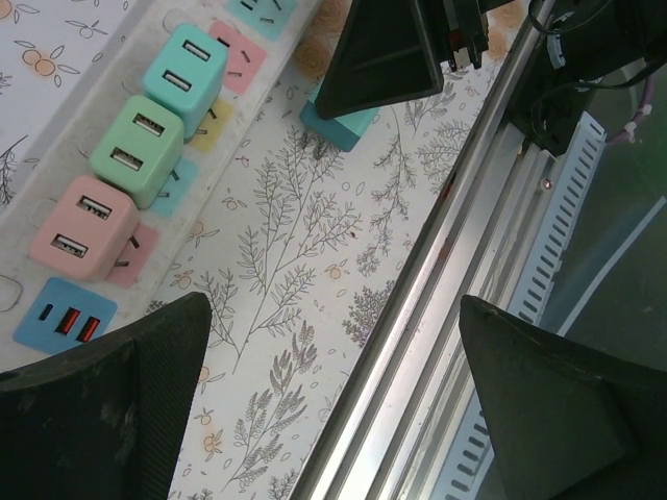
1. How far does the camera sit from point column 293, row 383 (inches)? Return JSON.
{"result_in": 10.5}
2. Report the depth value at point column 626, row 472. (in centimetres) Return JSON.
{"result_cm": 6.6}
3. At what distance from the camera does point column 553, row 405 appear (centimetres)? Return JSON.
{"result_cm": 8.5}
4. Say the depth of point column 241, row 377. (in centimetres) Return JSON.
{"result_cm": 25.6}
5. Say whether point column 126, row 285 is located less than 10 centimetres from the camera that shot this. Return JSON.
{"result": false}
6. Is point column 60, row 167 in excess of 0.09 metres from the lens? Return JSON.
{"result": true}
